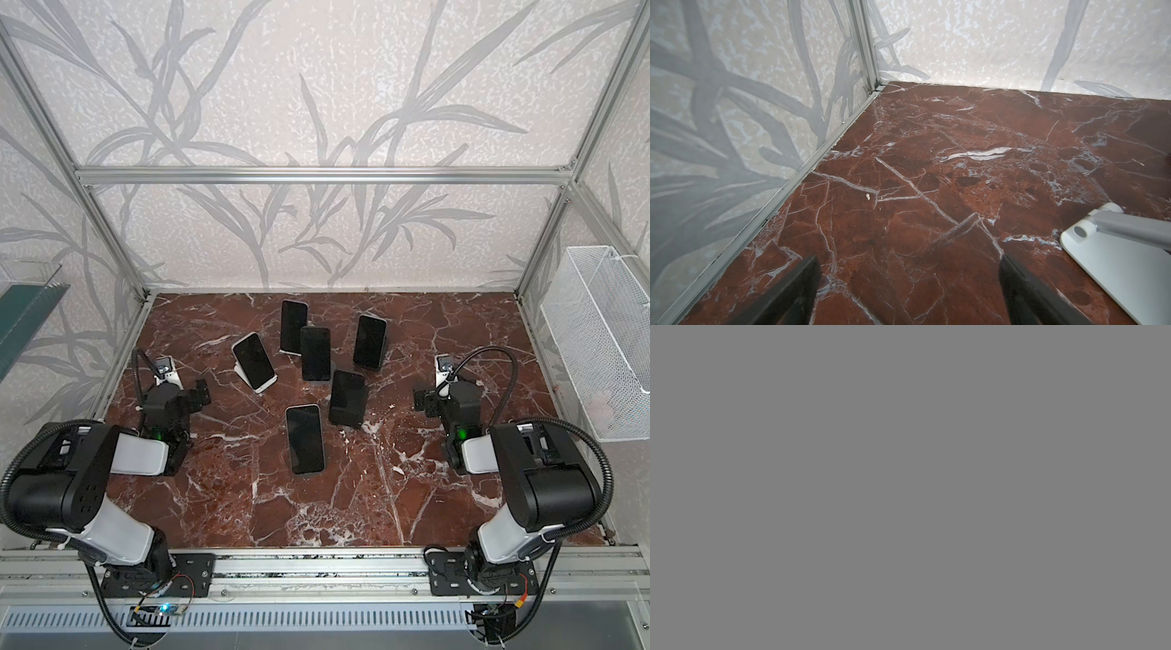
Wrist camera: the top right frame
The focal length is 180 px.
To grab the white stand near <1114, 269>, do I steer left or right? right
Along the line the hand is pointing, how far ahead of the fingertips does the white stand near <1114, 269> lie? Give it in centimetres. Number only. 2.6
